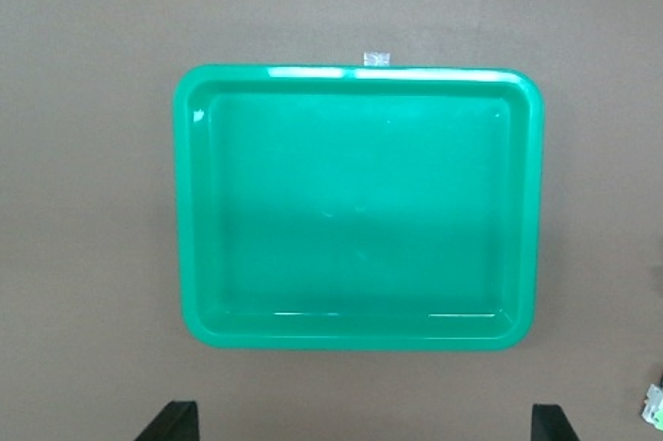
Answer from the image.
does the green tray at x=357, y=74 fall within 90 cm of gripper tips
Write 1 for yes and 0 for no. 1
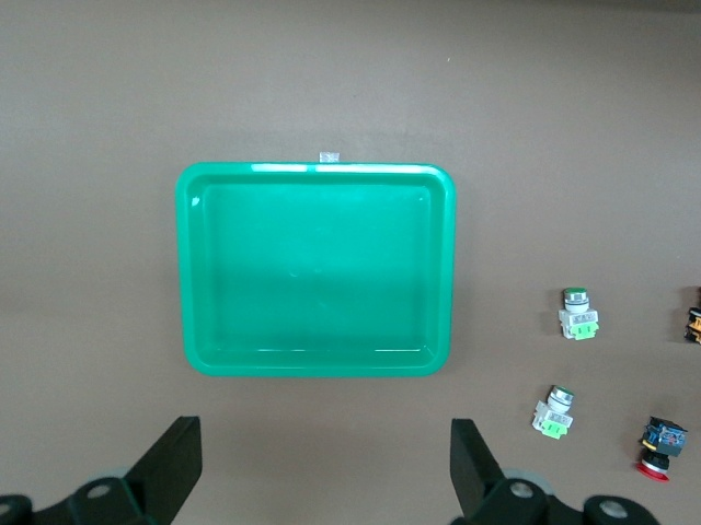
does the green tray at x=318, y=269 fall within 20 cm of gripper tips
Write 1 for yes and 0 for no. 0
